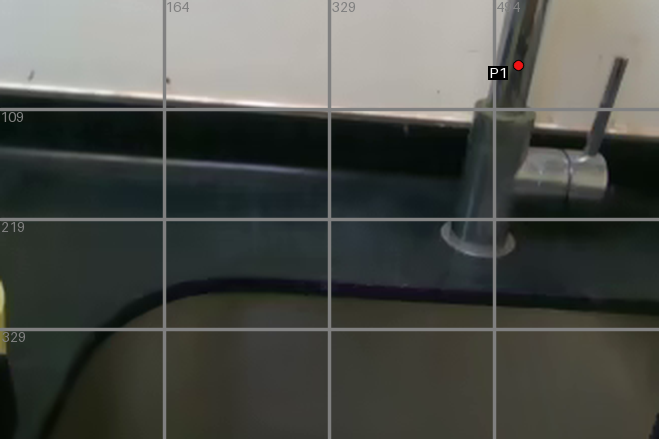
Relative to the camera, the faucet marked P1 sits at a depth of 375 mm.
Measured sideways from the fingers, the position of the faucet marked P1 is 100 mm right.
